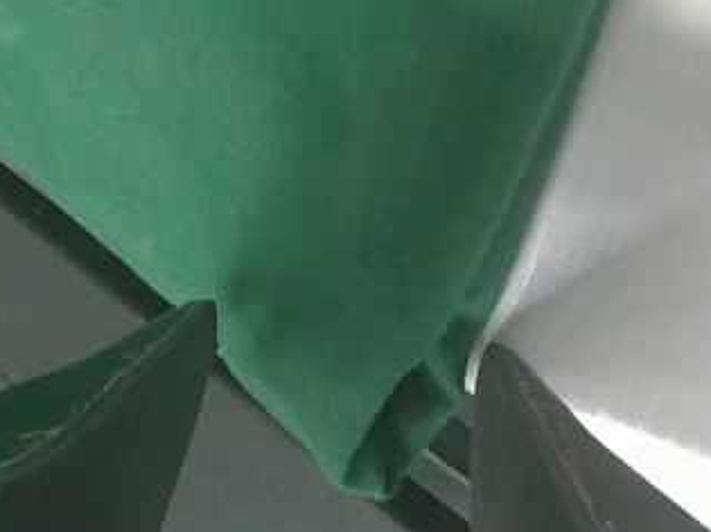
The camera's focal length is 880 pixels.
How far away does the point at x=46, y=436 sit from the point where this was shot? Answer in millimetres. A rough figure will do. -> 90 mm.
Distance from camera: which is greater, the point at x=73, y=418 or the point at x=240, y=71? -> The point at x=240, y=71.
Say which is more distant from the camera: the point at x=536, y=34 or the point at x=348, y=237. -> The point at x=348, y=237.
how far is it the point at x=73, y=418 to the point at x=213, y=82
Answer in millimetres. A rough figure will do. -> 69 mm.
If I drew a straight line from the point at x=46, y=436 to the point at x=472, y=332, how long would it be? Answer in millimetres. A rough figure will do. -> 80 mm.
